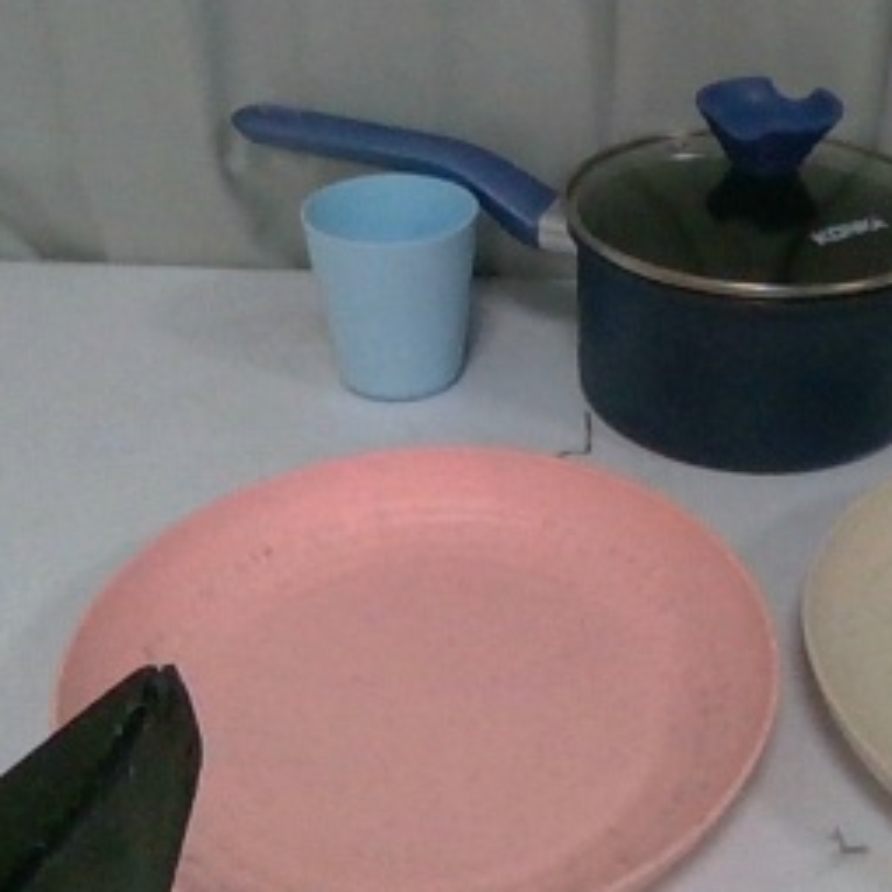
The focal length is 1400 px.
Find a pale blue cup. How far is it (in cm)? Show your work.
Location: (386, 236)
Endpoints: (390, 176), (390, 397)
Size in pixels = 397 - 176 = 221 px
Real size: about 10.1 cm
Depth = focal length * real size / size in pixels = 1400 * 10.1 / 221 = 64.0 cm
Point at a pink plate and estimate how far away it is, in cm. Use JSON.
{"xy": [480, 673], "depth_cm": 46.9}
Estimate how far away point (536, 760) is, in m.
0.434
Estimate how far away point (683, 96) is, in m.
0.655
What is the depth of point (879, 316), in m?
0.552
